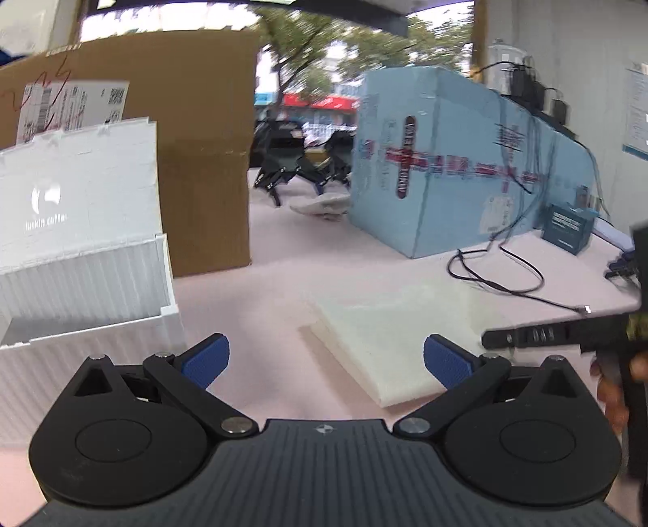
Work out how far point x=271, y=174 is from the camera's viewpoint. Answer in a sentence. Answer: In this image, the depth of point x=271, y=174 is roughly 64.0 cm.
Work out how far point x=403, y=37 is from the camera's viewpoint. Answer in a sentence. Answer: In this image, the depth of point x=403, y=37 is roughly 323.4 cm.
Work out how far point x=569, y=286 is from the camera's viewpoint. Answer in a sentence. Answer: In this image, the depth of point x=569, y=286 is roughly 39.8 cm.
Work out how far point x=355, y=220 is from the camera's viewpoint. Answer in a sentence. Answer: In this image, the depth of point x=355, y=220 is roughly 54.2 cm.
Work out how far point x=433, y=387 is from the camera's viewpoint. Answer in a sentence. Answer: In this image, the depth of point x=433, y=387 is roughly 20.4 cm.
